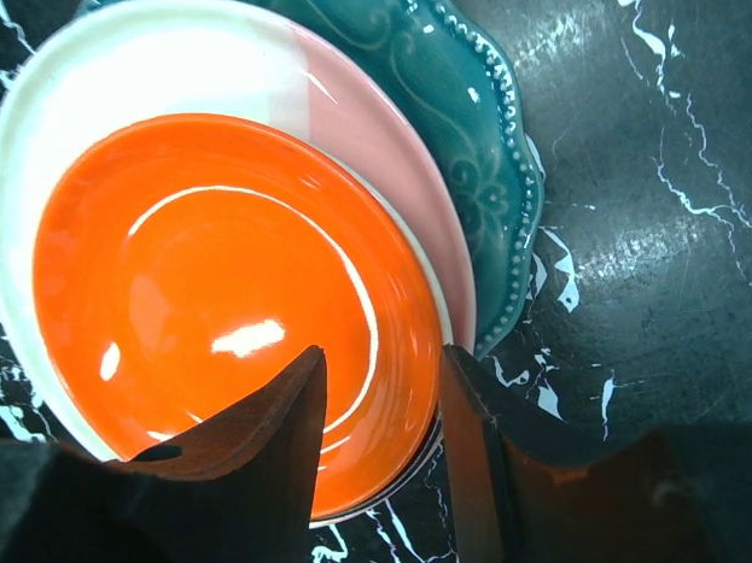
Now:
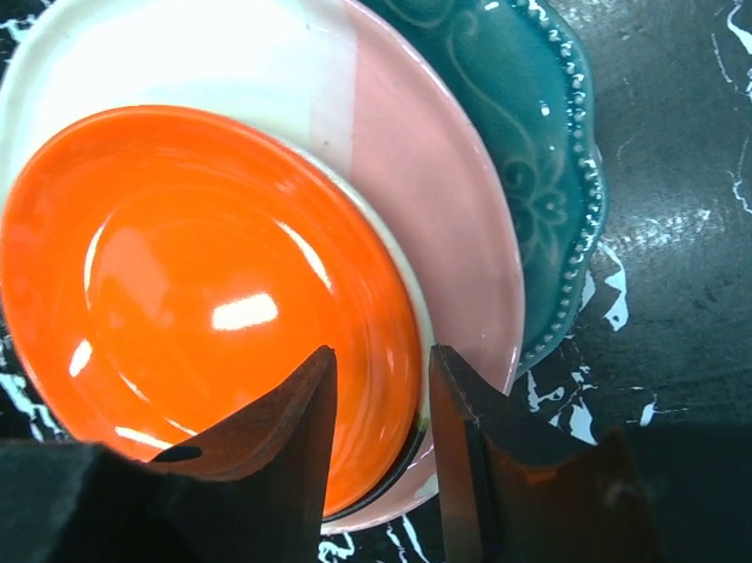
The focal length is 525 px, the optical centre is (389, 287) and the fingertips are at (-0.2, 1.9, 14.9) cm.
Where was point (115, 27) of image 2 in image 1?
[95, 67]
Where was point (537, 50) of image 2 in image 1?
[467, 60]
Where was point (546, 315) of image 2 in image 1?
[500, 298]
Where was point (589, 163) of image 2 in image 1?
[522, 155]
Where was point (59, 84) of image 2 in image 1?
[47, 122]
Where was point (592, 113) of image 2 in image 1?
[520, 112]
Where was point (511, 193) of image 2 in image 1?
[458, 189]
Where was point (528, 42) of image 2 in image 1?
[458, 54]
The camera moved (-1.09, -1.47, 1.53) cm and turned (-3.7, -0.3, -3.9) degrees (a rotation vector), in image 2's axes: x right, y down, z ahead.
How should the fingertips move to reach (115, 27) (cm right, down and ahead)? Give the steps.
In image 1: (95, 67)
Lens distortion: small
With the camera's turn undone = (95, 67) rotated by (3.7, 0.3, 3.9) degrees = (107, 6)
Shift in y = 6 - 27 = -21 px
Pixels from centre = 6 - 287 = -281 px
Depth = (focal length · move down - pixels from centre · move ahead) / shift = (525 · (-1.47) - (-281) · 1.53) / (-21) = (-771.75 - (-429.93)) / (-21) = -341.82 / (-21) = 16.3 cm
Right of the camera ≈ -8.6 cm
Down from the camera ≈ -8.2 cm
Offset = (right, down, depth) - fingertips = (-8.6, -8.2, 16.3) - (-0.2, 1.9, 14.9) = (-8.4, -10.1, 1.4) cm
Would closing now pinch that exact spot? no
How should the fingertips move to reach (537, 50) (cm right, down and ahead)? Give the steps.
In image 1: (467, 60)
Lens distortion: small
With the camera's turn undone = (467, 60) rotated by (3.7, 0.3, 3.9) degrees = (489, 25)
Shift in x = 489 - 537 = -48 px
Pixels from centre = 489 - 389 = 100 px
Depth = (focal length · move right - pixels from centre · move ahead) / shift = (525 · (-1.09) - 100 · 1.53) / (-48) = (-572.25 - 153) / (-48) = -725.25 / (-48) = 15.1 cm
Right of the camera = (x - centre x) · depth / focal length = (537 - 389) · 15.1 / 525 = 4.3 cm
Down from the camera = (y - centre y) · depth / focal length = (50 - 287) · 15.1 / 525 = -6.8 cm
Offset = (right, down, depth) - fingertips = (4.3, -6.8, 15.1) - (-0.2, 1.9, 14.9) = (4.5, -8.7, 0.2) cm
Would closing now pinch that exact spot? no
